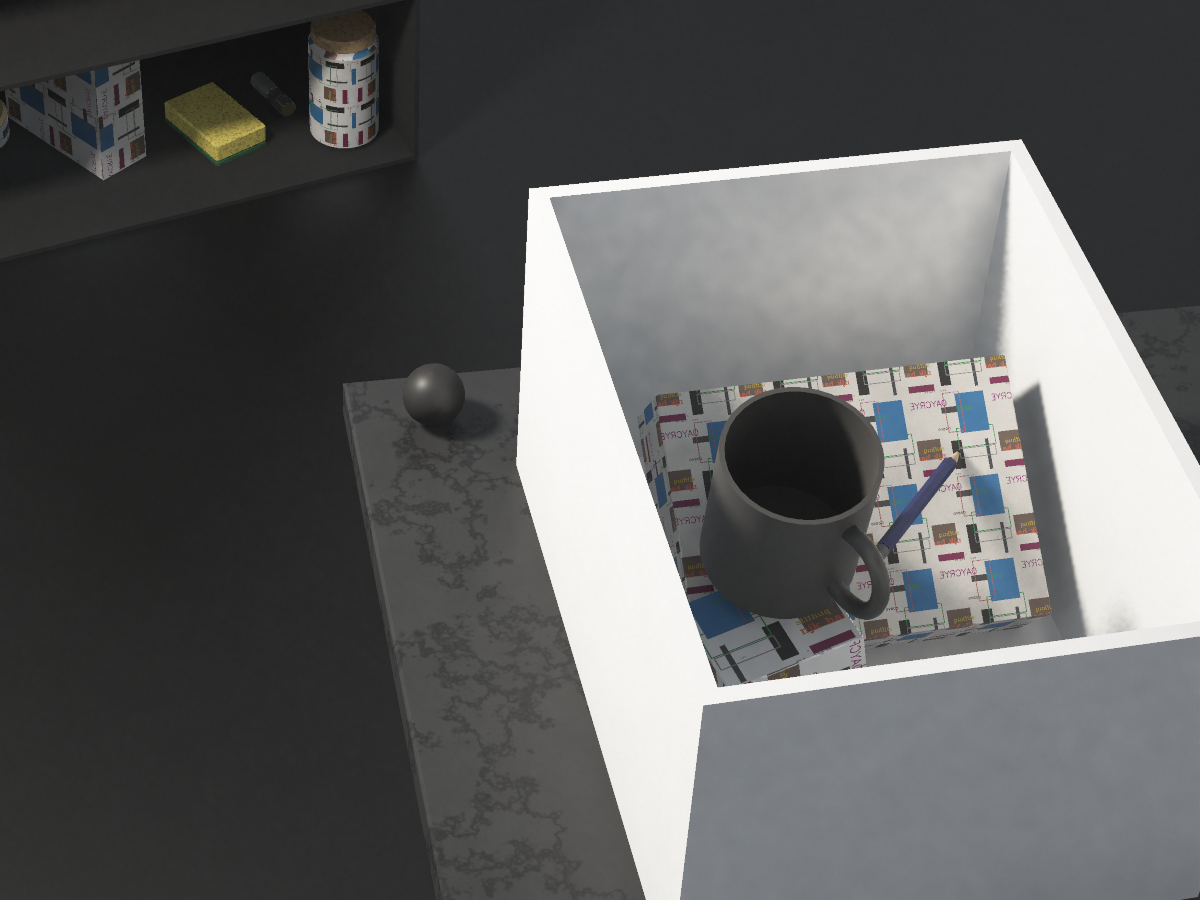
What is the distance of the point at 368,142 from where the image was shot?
300.0 cm

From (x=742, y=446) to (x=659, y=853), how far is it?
0.230 metres

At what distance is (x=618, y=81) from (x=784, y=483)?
62.21 inches

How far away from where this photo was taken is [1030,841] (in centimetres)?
147.5

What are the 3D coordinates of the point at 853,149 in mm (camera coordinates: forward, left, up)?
(3046, -275, 326)

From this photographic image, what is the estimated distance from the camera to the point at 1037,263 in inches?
64.83

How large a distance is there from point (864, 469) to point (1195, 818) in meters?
0.256

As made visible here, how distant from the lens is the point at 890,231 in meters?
1.690

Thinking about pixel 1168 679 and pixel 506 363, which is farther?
pixel 506 363

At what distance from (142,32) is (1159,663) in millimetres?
1641

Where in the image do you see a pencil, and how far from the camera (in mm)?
(917,504), 1588 mm

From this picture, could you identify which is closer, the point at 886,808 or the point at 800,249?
the point at 886,808

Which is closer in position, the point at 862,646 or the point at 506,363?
the point at 862,646

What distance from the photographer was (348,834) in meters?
2.328

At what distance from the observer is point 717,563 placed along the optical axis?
5.059ft

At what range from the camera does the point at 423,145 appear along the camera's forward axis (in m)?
3.010

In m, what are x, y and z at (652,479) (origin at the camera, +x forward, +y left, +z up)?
(1.647, -0.031, -0.017)

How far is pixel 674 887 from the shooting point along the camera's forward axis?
1449 mm
